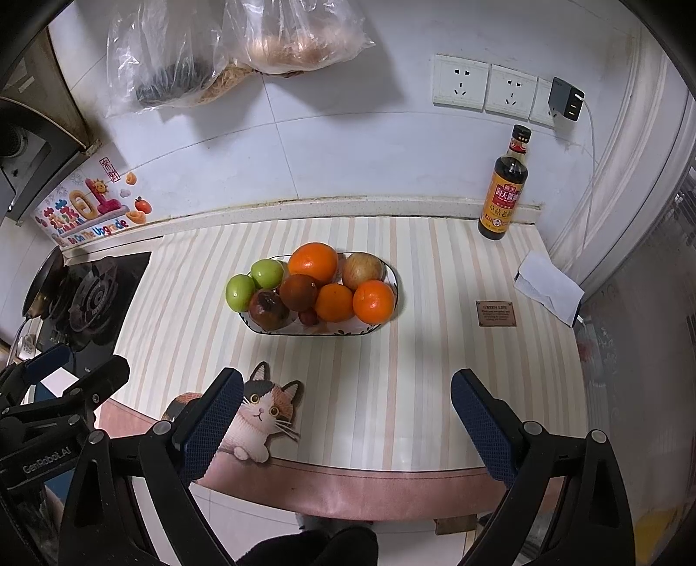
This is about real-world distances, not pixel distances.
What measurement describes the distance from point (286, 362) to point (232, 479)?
0.720ft

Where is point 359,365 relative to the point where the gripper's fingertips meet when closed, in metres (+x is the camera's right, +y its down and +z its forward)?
(0.018, 0.070, 0.274)

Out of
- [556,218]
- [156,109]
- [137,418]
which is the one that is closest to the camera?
[156,109]

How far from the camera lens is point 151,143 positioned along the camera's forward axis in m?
0.386

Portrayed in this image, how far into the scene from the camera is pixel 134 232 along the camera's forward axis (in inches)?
24.42

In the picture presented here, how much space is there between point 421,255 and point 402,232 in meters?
0.069

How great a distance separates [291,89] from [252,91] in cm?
6.8

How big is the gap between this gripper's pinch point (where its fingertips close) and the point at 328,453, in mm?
284

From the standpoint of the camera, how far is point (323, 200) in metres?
0.543

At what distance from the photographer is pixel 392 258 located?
1.640 feet

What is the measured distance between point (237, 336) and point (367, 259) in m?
0.264

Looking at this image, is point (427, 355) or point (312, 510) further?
point (427, 355)

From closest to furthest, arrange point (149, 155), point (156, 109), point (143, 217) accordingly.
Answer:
point (156, 109), point (149, 155), point (143, 217)

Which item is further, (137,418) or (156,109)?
(137,418)

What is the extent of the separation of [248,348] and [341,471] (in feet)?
0.832

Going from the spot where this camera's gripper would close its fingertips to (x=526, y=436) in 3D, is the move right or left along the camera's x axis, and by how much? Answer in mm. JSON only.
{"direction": "right", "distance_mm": 56}

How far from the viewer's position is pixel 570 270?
43.5 cm

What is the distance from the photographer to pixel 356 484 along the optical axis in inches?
12.27

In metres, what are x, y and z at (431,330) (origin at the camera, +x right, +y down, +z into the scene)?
(0.137, 0.056, 0.419)

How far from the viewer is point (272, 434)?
35.9 centimetres

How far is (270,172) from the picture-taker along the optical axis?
48.8 cm

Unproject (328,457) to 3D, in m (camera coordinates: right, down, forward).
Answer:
(-0.027, 0.231, 0.336)

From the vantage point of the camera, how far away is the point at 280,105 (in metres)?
0.357

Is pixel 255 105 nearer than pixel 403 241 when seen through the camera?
Yes

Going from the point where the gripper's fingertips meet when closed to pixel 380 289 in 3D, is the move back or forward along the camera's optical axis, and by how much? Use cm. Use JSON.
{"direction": "forward", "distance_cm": 24.9}

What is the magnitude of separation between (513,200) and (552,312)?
221 millimetres

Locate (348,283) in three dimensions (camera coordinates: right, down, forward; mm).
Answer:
(3, -20, 422)
